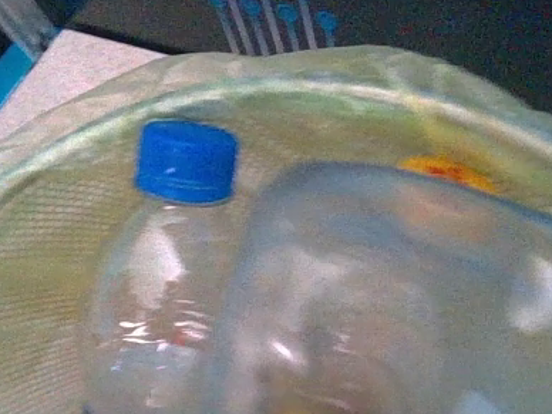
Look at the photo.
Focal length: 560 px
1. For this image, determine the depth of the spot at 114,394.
approximately 17.8 cm
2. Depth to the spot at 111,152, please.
approximately 18.0 cm
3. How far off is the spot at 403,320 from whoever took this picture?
approximately 16.8 cm
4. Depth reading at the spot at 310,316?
approximately 17.5 cm
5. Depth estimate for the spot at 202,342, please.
approximately 17.1 cm
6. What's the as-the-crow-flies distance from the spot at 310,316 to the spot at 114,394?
approximately 7.0 cm
